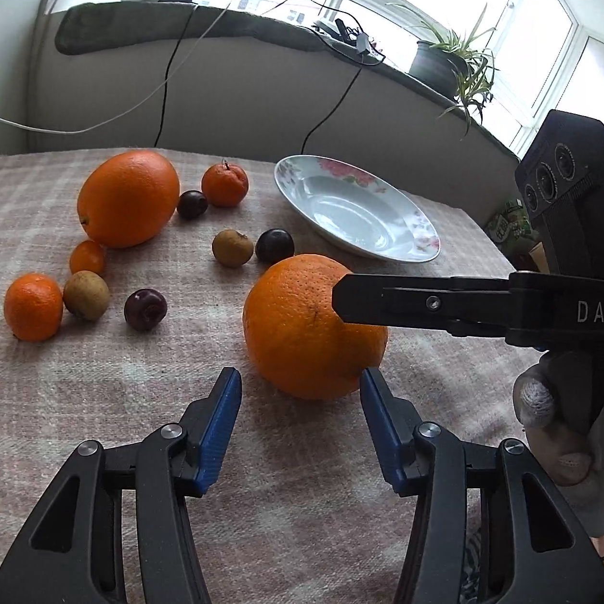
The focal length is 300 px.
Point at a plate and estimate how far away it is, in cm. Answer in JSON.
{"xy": [365, 216], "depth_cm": 31.5}
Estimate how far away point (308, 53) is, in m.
0.34
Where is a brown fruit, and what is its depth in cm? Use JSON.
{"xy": [86, 294], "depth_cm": 12.4}
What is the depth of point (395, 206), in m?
0.33
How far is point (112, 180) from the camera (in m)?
0.14
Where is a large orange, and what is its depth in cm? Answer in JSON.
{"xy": [314, 355], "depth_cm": 11.7}
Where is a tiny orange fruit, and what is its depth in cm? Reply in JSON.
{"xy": [86, 257], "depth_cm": 14.3}
